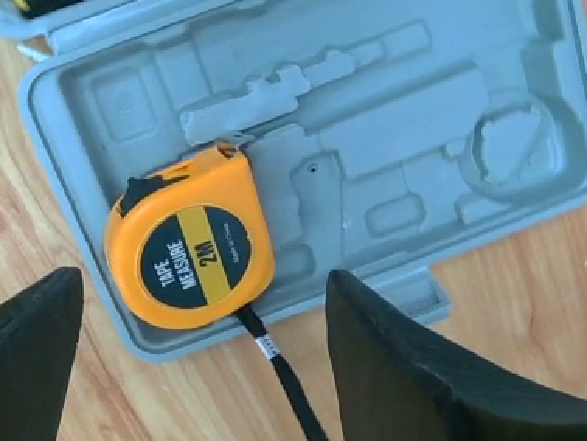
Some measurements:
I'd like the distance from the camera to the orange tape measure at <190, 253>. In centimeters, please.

20.8 cm

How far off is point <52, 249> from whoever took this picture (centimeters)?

23.4 cm

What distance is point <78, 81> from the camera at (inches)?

8.4 in

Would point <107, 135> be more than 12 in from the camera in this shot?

no

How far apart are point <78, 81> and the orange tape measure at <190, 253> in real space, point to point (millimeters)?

75 mm

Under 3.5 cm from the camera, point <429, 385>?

no

